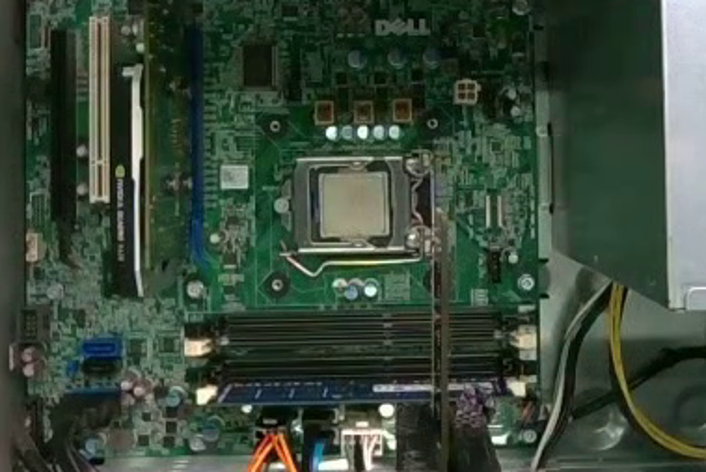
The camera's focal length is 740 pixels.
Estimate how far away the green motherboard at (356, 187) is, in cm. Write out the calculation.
Physical span ≈ 24.3 cm
Endpoints: (26, 184), (537, 189)
Apparent span = √((537 − 26)² + (189 − 184)²) = 511 px
Depth = focal length × physical span / apparent span = 740 × 24.3 / 511 = 35.2 cm
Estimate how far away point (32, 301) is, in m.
0.347
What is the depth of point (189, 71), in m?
0.335
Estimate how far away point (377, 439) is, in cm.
32.7
